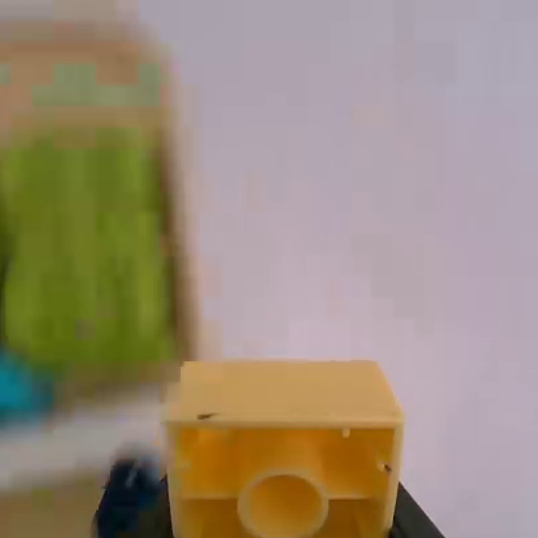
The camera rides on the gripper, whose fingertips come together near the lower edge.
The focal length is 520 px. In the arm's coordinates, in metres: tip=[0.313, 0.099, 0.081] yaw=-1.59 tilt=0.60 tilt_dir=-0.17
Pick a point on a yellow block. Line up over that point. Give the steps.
Yellow block: pixel (283, 399)
Where the gripper would land: (279, 512)
Gap right in the image ≈ -0.001 m
Gap up in the image ≈ 0.021 m
Image right, in the arm's axes = (cos(yaw), sin(yaw)) = (cos(-1.59), sin(-1.59)) = (-0.019, -1.000)
Image up, in the arm's axes = (-sin(yaw), cos(yaw)) = (1.000, -0.019)
Move = gap right * image right + gap up * image up = -0.001 * (-0.019, -1.000) + 0.021 * (1.000, -0.019) = (0.021, 0.001) m
Target = tip + move = (0.313, 0.099) + (0.021, 0.001) = (0.334, 0.100) m
Length of the move = sqrt(0.021^2 + 0.001^2) = 0.021 m
Already lined up (within 0.02 m)? 0.021 >= 0.02, so no
